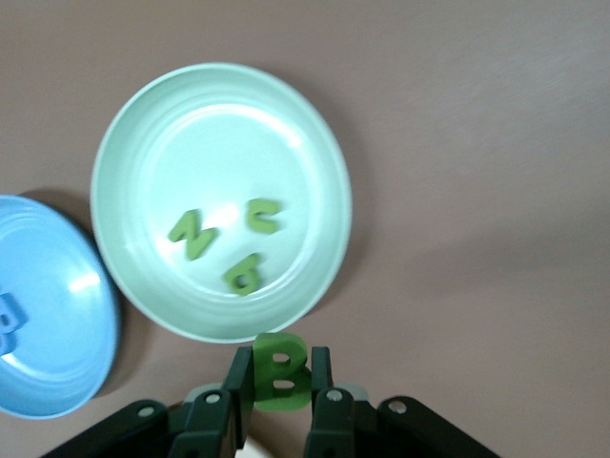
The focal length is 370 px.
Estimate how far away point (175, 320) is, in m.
0.286
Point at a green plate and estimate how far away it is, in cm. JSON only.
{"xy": [214, 140], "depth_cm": 27.7}
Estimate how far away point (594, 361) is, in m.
0.245
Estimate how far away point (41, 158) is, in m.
0.322
